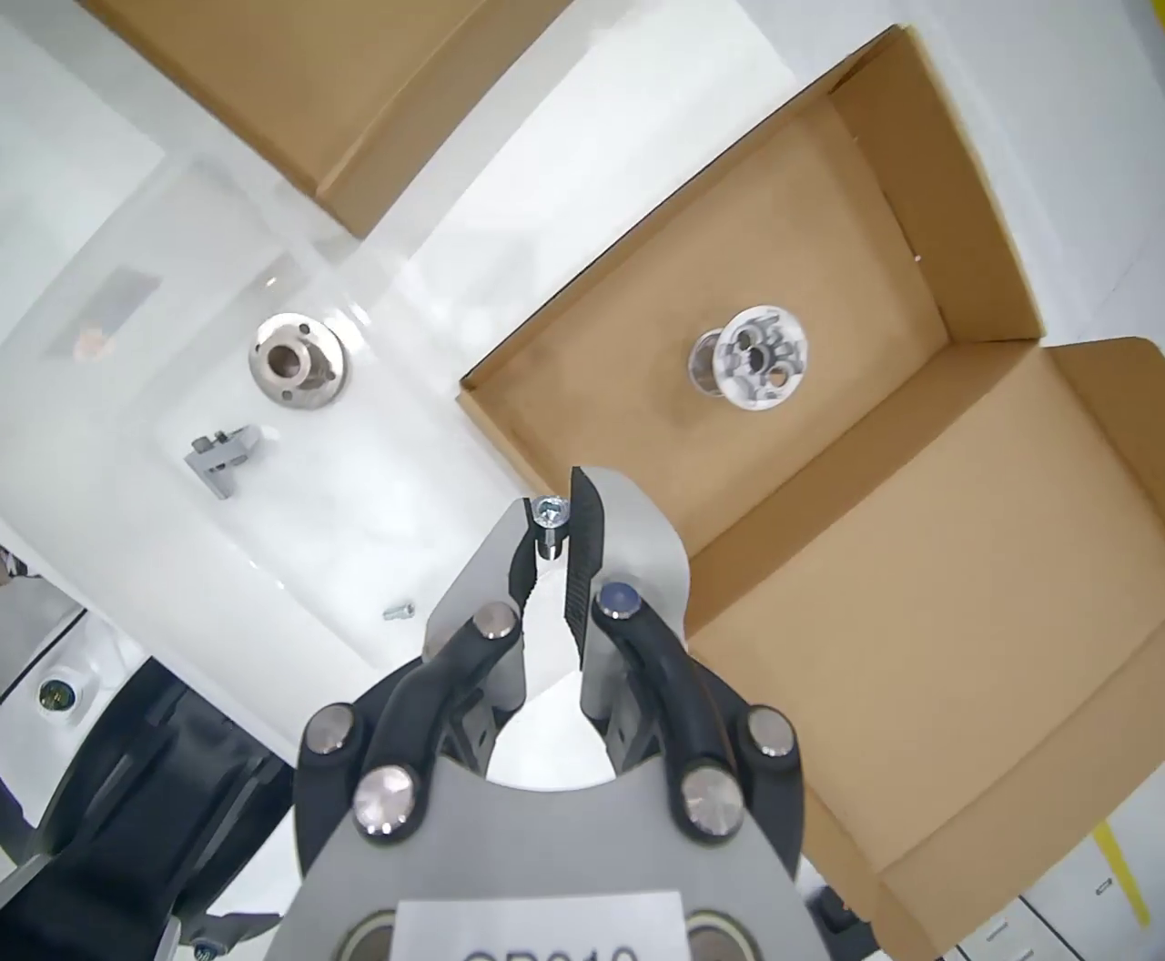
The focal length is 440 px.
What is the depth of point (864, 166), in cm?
28.7
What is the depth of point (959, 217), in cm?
25.7
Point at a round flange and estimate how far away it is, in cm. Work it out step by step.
Location: (297, 359)
Edges: (252, 346), (344, 378)
Span in pixels = √((344 - 252)² + (378 - 346)²) = 97 px
Actual span ≈ 5.9 cm
Depth = focal length × actual span / span in pixels = 440 × 5.9 / 97 = 26.8 cm
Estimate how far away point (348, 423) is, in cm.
28.9
